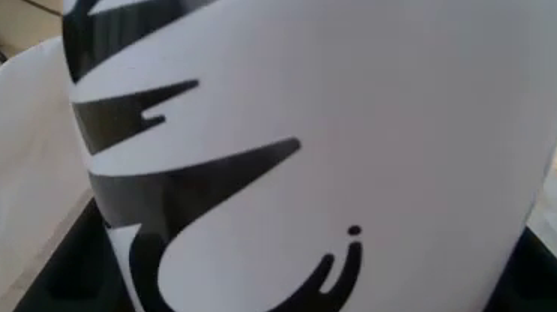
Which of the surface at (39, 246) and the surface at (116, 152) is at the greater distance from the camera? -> the surface at (39, 246)
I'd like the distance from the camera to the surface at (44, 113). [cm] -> 17.6 centimeters
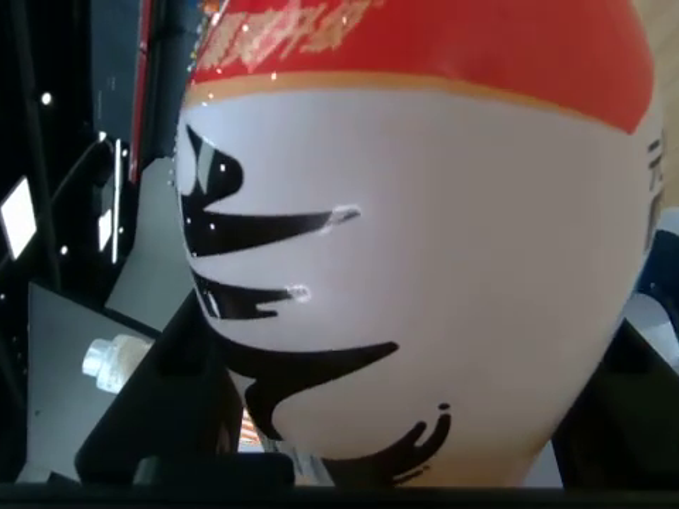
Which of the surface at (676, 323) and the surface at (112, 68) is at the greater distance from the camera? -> the surface at (112, 68)
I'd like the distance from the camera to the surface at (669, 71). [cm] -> 22.2 centimeters
